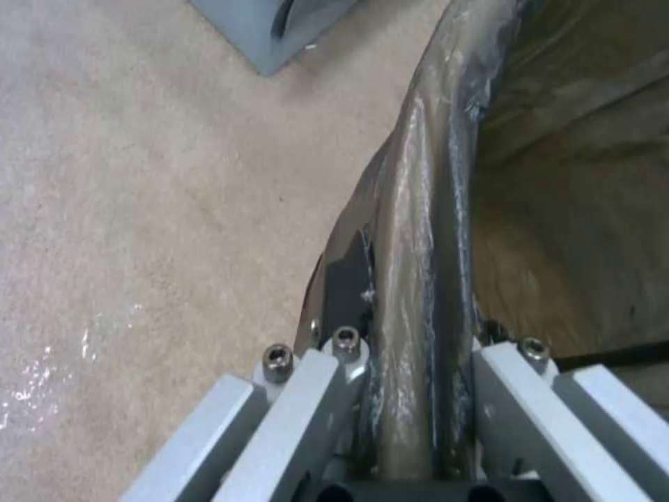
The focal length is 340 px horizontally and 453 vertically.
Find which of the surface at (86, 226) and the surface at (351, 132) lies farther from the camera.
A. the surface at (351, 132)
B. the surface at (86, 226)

A.

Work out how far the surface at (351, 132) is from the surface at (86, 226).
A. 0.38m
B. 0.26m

A.

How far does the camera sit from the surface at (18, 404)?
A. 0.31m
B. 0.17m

A.

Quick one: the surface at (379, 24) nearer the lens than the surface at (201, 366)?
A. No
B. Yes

A.

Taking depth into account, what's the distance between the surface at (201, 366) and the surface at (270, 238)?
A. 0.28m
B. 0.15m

B.

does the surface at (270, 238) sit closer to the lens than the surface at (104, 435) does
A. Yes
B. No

B.

